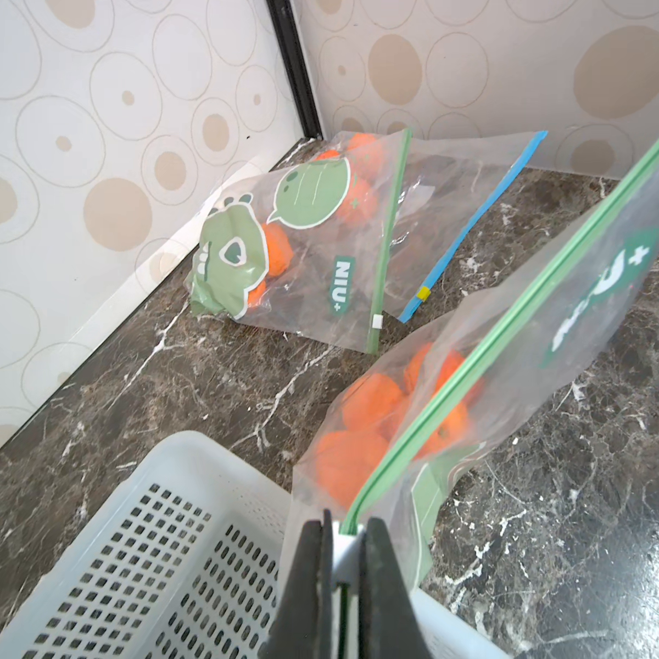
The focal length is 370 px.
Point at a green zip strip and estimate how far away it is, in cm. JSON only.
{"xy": [377, 294], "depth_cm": 40.7}
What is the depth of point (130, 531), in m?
0.306
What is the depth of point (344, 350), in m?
0.461
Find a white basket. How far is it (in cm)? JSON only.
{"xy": [161, 584], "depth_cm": 33.8}
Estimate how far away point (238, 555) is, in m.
0.349
